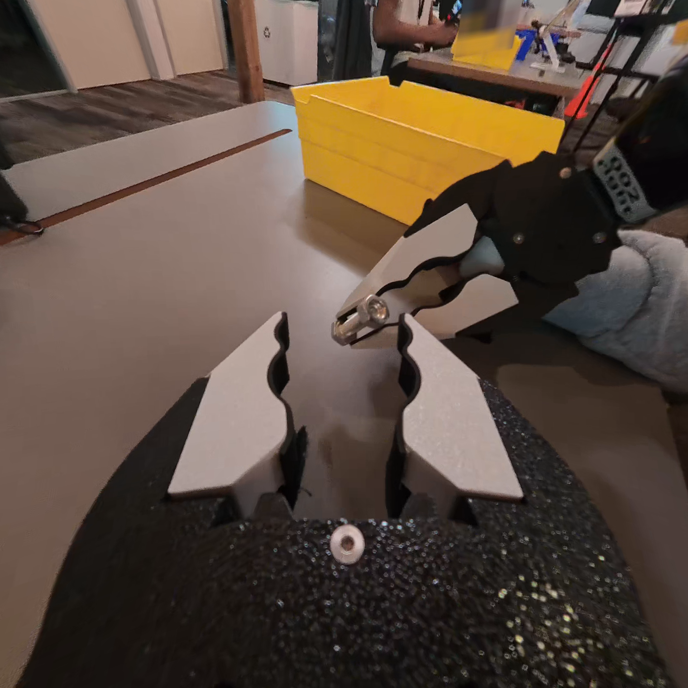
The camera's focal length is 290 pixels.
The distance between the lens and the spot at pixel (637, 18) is 2077 millimetres.
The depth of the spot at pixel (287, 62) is 3476 millimetres.
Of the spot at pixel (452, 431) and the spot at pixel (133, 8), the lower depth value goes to the spot at pixel (452, 431).
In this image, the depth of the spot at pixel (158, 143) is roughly 468 millimetres.
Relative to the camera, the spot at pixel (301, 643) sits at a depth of 40 millimetres.
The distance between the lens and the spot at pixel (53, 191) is 346 millimetres.
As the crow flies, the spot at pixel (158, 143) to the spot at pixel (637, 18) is 3534 millimetres.
